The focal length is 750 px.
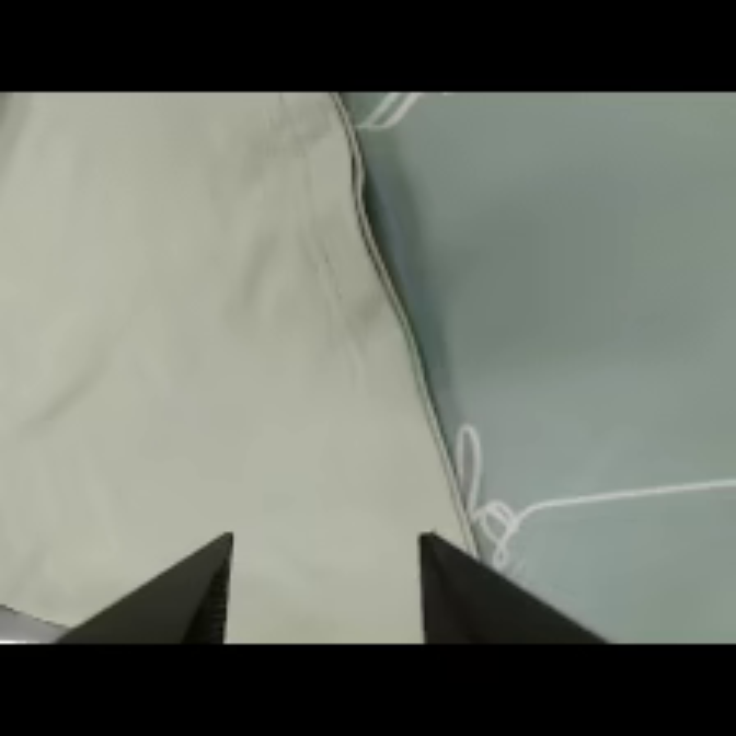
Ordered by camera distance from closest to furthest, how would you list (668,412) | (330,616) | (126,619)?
1. (126,619)
2. (668,412)
3. (330,616)

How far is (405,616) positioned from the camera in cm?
27.4

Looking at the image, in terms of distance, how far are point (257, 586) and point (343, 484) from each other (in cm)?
7.5

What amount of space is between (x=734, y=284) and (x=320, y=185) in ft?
0.39

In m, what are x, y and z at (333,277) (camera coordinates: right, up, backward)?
(0.004, 0.042, -0.242)

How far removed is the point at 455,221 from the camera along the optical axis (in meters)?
0.22

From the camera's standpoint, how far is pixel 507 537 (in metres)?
0.24

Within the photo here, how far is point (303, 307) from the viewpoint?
0.829ft

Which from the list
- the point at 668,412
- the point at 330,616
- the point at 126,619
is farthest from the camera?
the point at 330,616

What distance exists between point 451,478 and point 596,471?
0.04 m

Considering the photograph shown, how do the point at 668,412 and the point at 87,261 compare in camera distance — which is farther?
the point at 87,261

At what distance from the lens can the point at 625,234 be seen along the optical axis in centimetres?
19.1

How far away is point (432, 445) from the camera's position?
24.2 centimetres

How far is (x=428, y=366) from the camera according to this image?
0.24m

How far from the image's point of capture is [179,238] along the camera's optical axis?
27.6 centimetres

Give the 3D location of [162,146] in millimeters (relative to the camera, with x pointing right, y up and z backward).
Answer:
(-55, 93, -266)

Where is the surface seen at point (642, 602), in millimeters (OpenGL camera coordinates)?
(95, -57, -221)

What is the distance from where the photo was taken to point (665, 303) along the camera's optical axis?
0.19 meters

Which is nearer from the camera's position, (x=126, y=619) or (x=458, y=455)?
(x=126, y=619)

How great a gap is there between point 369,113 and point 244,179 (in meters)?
0.05

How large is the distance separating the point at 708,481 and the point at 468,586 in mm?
83

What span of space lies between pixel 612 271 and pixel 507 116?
0.05 m

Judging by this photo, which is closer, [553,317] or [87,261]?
[553,317]
